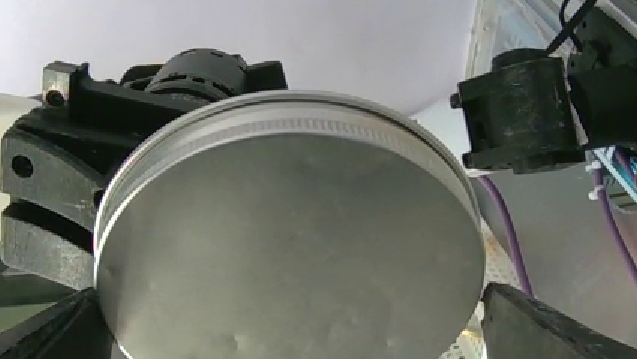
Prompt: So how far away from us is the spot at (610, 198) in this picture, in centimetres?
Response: 58.8 cm.

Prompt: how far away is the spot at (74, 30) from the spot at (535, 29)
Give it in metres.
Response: 0.487 m.

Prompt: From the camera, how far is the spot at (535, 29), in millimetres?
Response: 672 mm.

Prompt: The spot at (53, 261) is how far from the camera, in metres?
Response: 0.225 m.

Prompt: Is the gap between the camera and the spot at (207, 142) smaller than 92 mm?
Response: No.

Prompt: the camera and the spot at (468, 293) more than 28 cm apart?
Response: No.

